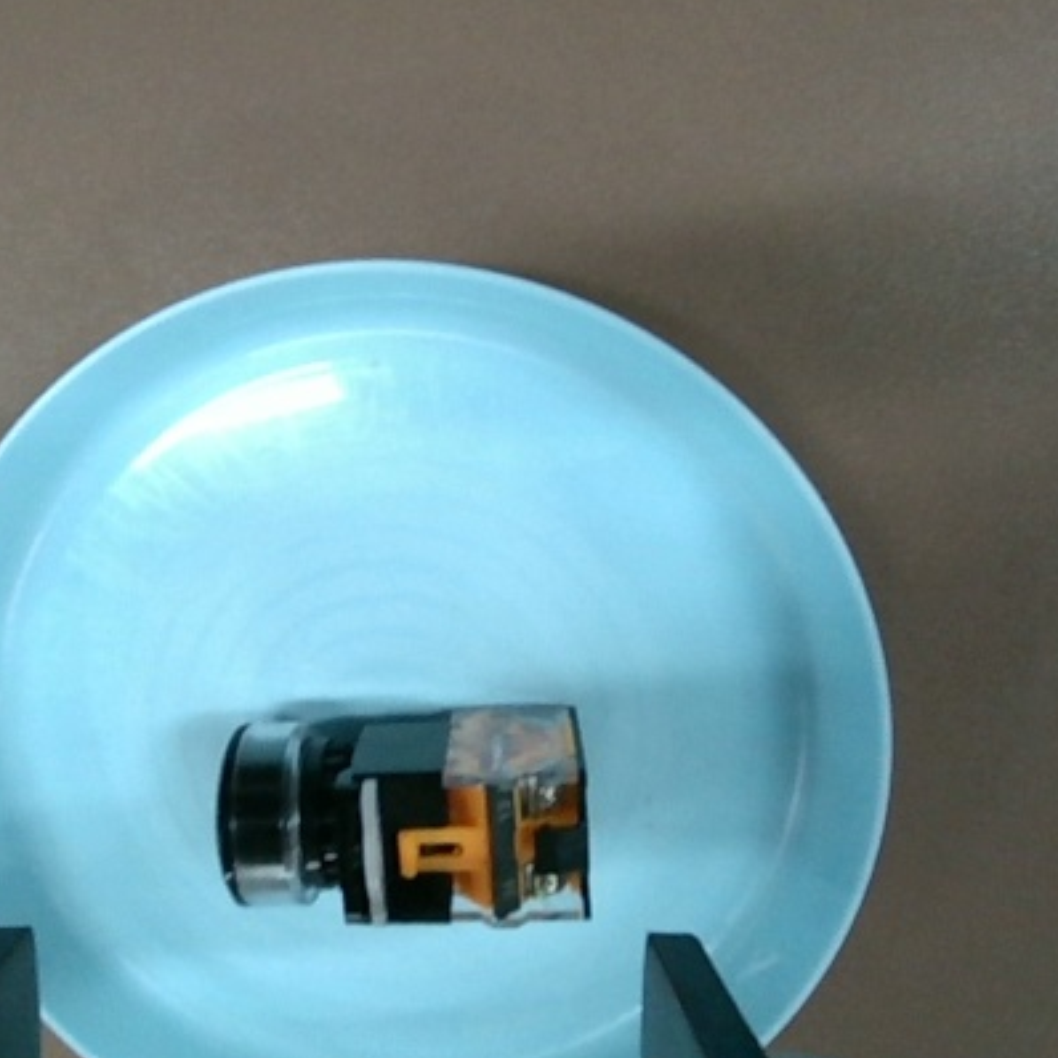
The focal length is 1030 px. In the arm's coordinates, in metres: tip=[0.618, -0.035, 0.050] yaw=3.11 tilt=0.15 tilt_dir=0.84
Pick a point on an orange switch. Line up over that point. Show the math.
Orange switch: pixel (410, 812)
Where the gripper would land: (355, 934)
Gap right in the image: about 0.009 m
Gap up in the image: about 0.022 m
Image right, in the arm's axes = (cos(yaw), sin(yaw)) = (cos(3.11), sin(3.11)) = (-1.000, 0.032)
Image up, in the arm's axes = (-sin(yaw), cos(yaw)) = (-0.032, -1.000)
Move = gap right * image right + gap up * image up = 0.009 * (-1.000, 0.032) + 0.022 * (-0.032, -1.000) = (-0.010, -0.022) m
Goal = tip + move = (0.618, -0.035) + (-0.010, -0.022) = (0.608, -0.057) m
Length of the move = sqrt((-0.010)^2 + (-0.022)^2) = 0.024 m
Lined up to begin with (within 0.02 m)? 0.024 >= 0.02, so no
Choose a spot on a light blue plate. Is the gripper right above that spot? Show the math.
Light blue plate: pixel (397, 482)
Where the gripper would land: (355, 934)
Gap right in the image: about 0.006 m
Gap up in the image: about 0.076 m
Image right, in the arm's axes = (cos(yaw), sin(yaw)) = (cos(3.11), sin(3.11)) = (-1.000, 0.032)
Image up, in the arm's axes = (-sin(yaw), cos(yaw)) = (-0.032, -1.000)
Move = gap right * image right + gap up * image up = 0.006 * (-1.000, 0.032) + 0.076 * (-0.032, -1.000) = (-0.008, -0.076) m
Goal = tip + move = (0.618, -0.035) + (-0.008, -0.076) = (0.610, -0.111) m
Length of the move = sqrt((-0.008)^2 + (-0.076)^2) = 0.076 m
Lined up (within 0.02 m)? 0.076 >= 0.02, so no
